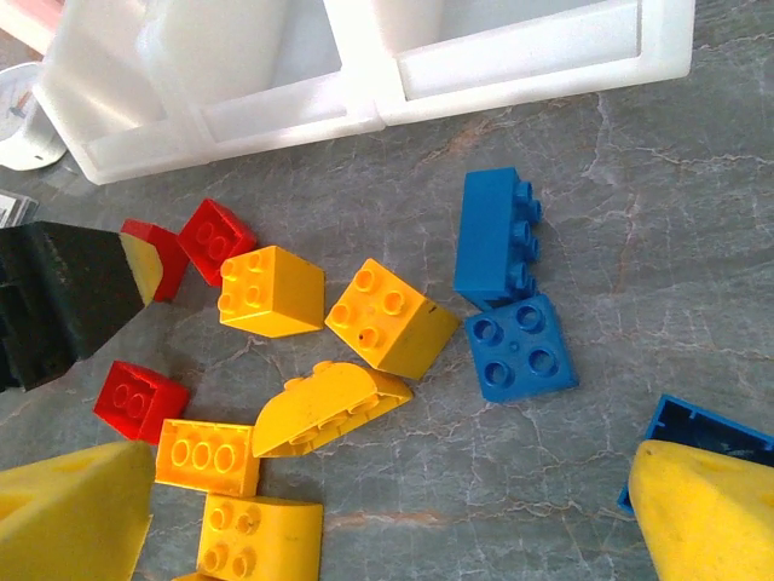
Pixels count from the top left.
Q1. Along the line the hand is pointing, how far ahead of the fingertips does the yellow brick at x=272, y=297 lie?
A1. 0.115 meters.

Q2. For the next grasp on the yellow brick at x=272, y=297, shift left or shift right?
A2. Left.

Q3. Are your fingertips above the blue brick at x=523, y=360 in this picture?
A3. No.

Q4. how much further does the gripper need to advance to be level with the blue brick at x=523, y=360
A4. 0.069 meters.

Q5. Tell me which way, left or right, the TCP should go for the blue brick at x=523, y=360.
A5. Right.

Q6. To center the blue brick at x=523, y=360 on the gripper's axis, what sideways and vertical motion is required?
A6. 0.046 meters to the right, then 0.023 meters down.

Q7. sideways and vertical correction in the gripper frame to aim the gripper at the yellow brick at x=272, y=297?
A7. 0.052 meters to the left, then 0.022 meters down.

